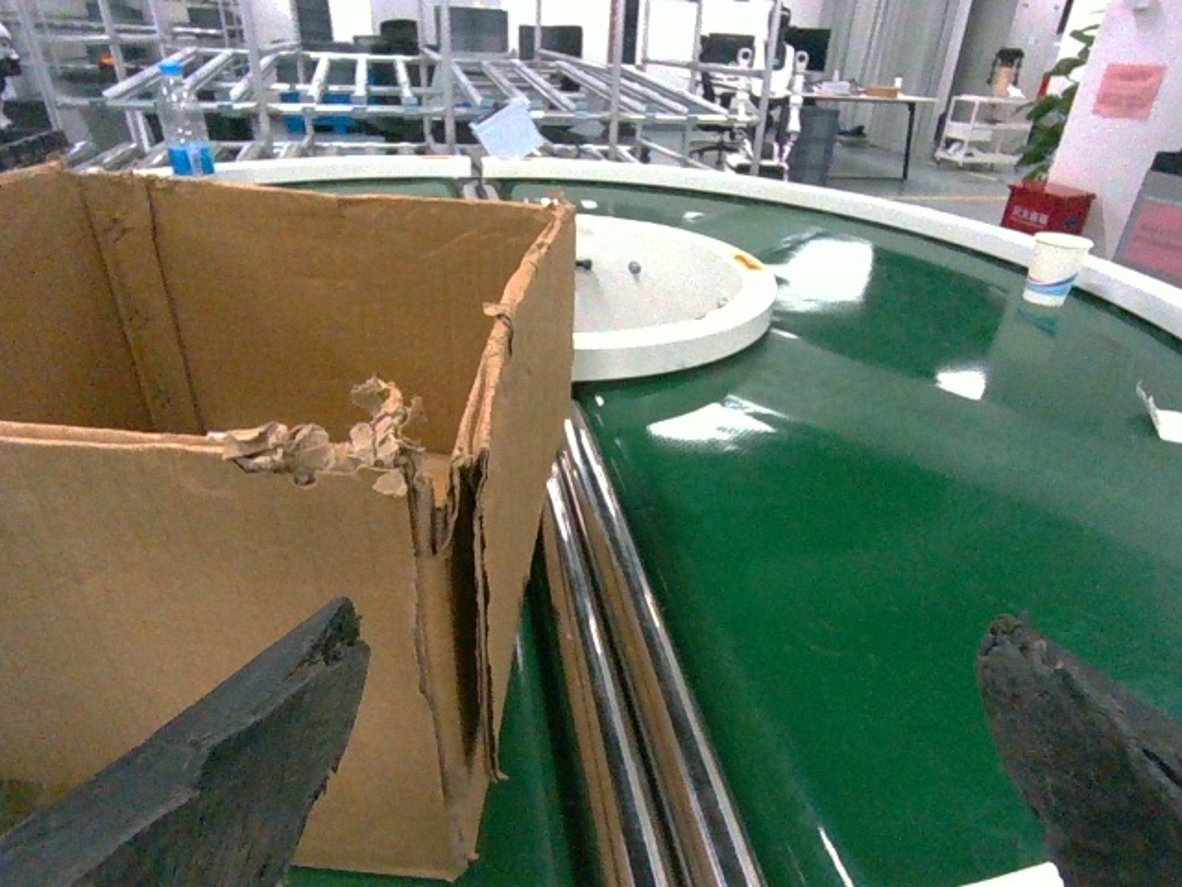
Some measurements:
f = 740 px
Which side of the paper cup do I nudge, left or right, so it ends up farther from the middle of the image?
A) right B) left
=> B)
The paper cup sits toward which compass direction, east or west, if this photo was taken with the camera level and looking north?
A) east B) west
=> A)
